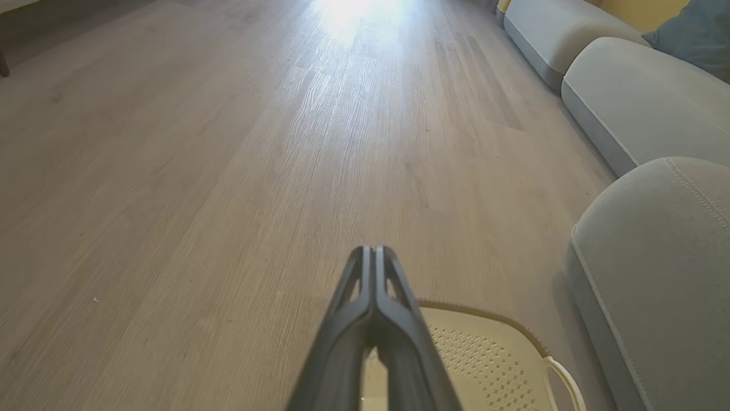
In this photo, of the point at x=545, y=269 and the point at x=565, y=403, the one closer to the camera is the point at x=565, y=403.
Comparing how far the point at x=571, y=255 and the point at x=504, y=144 are from the camera, the farther is the point at x=504, y=144.
Of the point at x=158, y=61 and the point at x=587, y=296, the one nearer the lens is the point at x=587, y=296.
From the lens, the point at x=277, y=3 is about 1.723 meters away.
The point at x=565, y=403 and the point at x=587, y=296 sit about 0.198 meters from each other.
